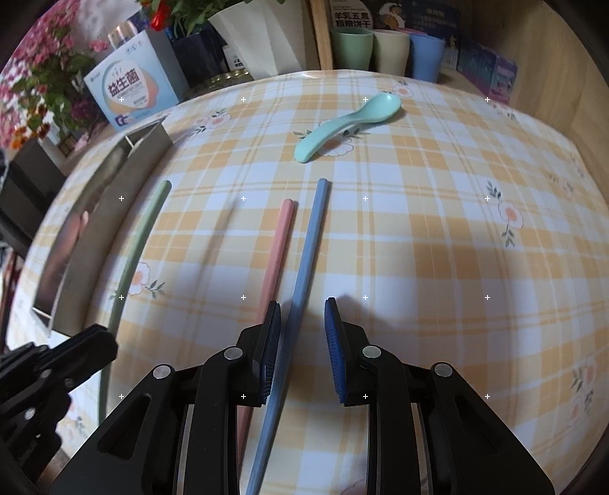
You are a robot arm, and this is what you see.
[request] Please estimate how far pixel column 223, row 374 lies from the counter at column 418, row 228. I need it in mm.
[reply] 145 millimeters.
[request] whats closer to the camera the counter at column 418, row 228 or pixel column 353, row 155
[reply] The counter at column 418, row 228.
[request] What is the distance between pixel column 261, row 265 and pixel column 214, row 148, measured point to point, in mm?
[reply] 166 millimeters.
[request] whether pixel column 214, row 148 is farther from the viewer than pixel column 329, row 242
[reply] Yes.
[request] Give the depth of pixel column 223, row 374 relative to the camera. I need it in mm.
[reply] 68 millimeters.
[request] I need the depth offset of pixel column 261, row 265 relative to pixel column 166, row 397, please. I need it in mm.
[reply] 95 millimeters.
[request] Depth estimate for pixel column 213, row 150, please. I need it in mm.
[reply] 231 millimeters.
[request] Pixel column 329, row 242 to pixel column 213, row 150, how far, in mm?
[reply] 176 millimeters.
